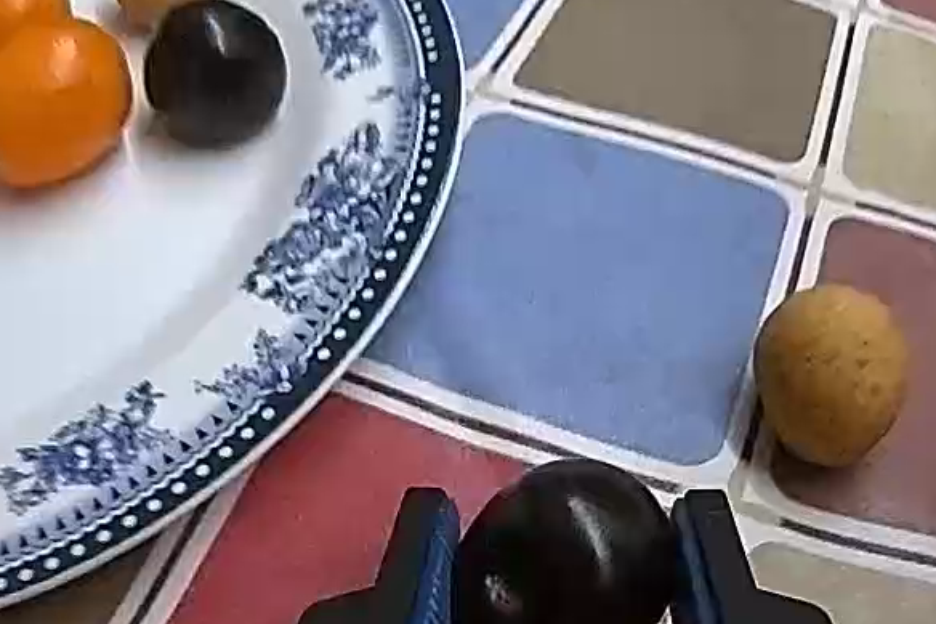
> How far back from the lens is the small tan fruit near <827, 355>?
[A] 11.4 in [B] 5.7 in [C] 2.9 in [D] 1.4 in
B
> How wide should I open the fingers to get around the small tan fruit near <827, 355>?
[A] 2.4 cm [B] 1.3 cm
A
